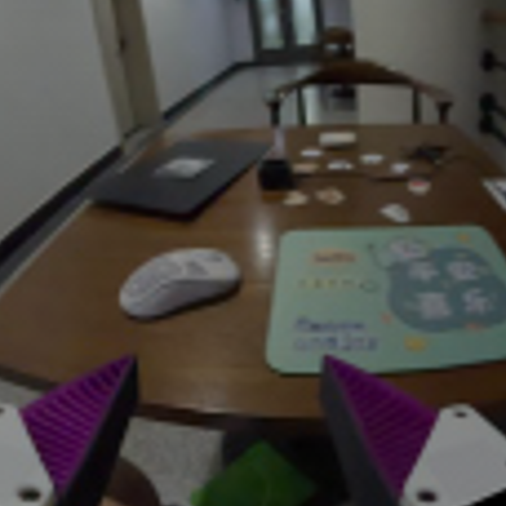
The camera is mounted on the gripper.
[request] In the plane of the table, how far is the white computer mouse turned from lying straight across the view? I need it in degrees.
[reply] 24°
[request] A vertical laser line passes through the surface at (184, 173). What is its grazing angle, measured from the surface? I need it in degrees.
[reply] 89°
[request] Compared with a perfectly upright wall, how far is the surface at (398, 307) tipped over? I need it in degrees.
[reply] 90°
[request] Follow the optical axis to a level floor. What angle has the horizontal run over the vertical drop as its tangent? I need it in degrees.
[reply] 57°
